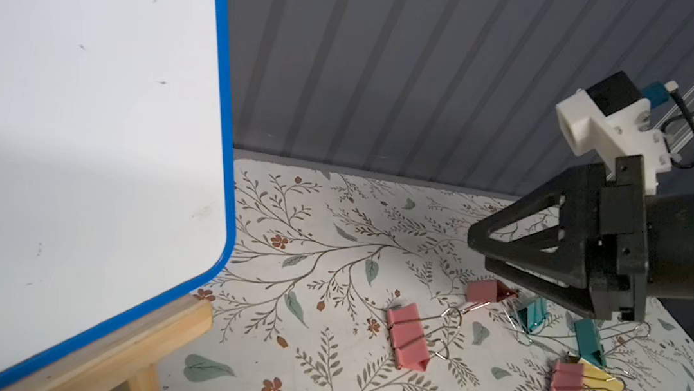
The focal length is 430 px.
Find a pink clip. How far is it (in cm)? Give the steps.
Location: (405, 323)
Endpoints: (401, 308), (415, 369)
Span in pixels = sqrt((415 - 401)^2 + (369 - 308)^2) = 63 px
Physical span ≈ 5.1 cm
Distance = focal length * physical span / span in pixels = 430 * 5.1 / 63 = 34.8 cm
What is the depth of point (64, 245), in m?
0.157
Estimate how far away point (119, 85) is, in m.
0.155
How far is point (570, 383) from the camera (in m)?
0.397
